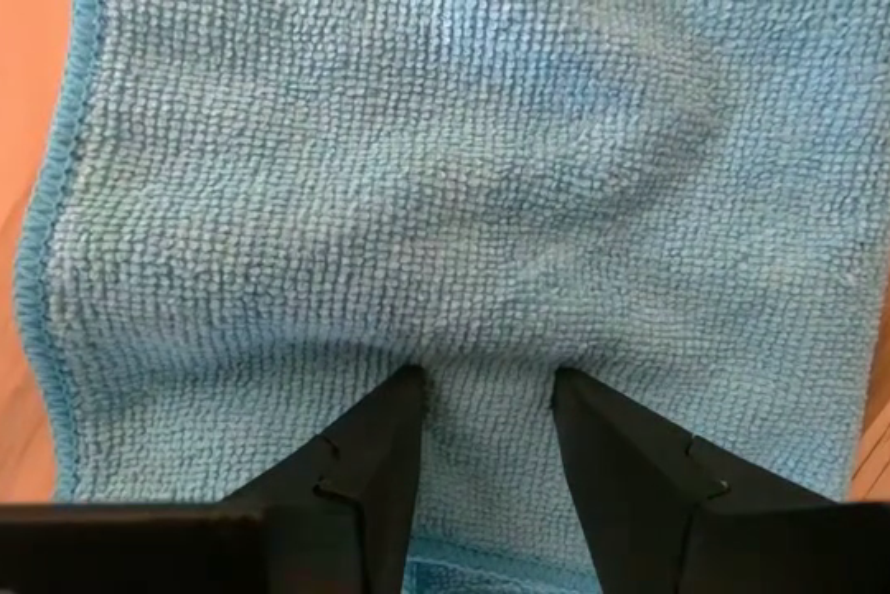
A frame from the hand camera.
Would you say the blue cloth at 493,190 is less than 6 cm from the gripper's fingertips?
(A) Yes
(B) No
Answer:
(A) Yes
